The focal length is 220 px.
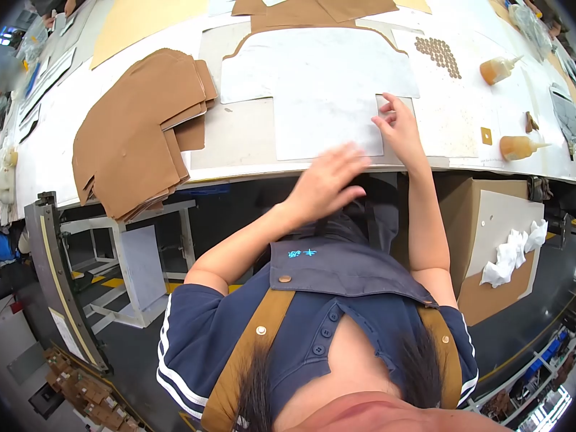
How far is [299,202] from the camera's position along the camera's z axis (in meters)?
0.35

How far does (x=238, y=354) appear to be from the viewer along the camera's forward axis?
6.96 inches

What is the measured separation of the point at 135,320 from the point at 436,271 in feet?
2.94

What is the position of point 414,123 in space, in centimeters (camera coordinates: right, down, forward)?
(21.4, -15.6, 30.8)

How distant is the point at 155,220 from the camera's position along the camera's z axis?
29.98 inches

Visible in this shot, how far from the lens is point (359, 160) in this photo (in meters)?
0.34

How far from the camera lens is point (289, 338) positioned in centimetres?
19.7

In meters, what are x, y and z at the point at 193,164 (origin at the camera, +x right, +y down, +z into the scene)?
(-0.192, -0.105, 0.414)

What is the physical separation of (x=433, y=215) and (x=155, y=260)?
2.915 ft

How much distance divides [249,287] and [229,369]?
11.3cm

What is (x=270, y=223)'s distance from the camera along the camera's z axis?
1.235 feet

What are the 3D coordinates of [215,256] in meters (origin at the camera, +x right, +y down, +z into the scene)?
(-0.131, 0.074, 0.380)

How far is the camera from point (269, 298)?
0.24m

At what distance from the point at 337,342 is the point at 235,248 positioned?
0.24m

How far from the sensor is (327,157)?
35.0 centimetres

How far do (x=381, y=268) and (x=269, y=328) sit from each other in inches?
6.87

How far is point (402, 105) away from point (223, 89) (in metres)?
0.35

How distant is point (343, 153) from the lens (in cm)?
34.7
